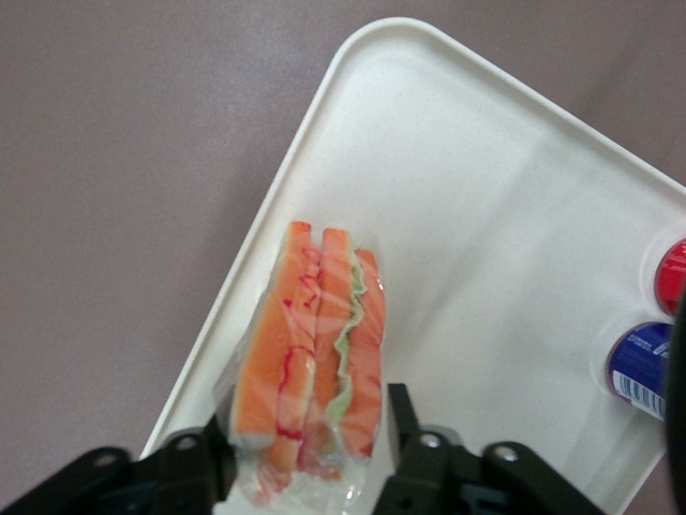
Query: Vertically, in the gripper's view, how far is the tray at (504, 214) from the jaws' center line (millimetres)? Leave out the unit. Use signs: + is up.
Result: 68
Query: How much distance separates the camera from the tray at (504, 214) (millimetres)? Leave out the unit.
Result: 211
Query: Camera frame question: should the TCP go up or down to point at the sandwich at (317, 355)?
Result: up
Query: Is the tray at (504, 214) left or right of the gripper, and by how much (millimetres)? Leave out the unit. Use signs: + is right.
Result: 90
